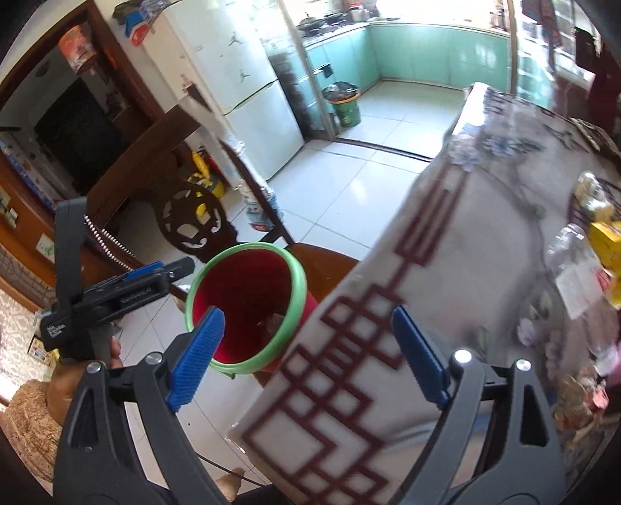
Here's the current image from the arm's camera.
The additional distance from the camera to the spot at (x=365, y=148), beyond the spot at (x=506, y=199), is 134.7 centimeters.
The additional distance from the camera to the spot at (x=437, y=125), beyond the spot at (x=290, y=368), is 128.7 centimeters.
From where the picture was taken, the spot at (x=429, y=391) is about 6.5 centimeters away.
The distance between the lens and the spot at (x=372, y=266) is 26.4 centimeters.
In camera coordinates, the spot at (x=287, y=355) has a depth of 24.1 centimeters.
